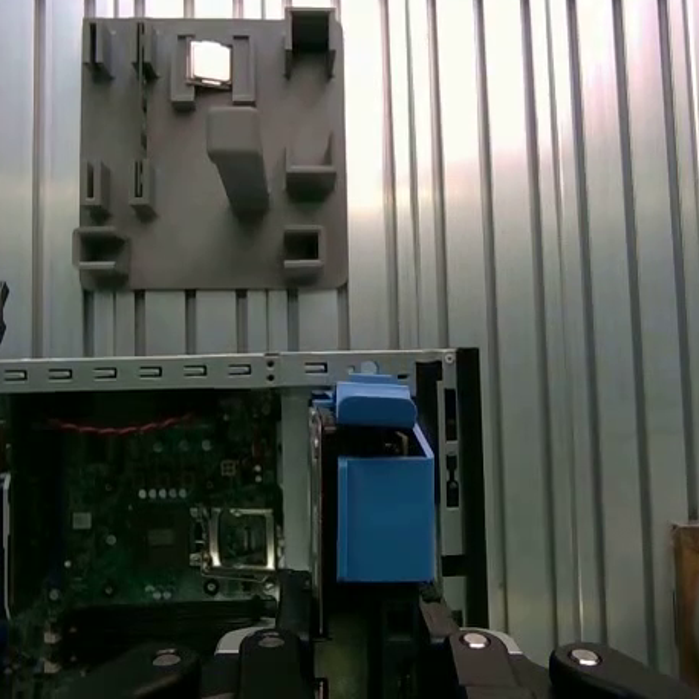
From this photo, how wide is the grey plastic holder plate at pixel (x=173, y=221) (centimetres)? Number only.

20

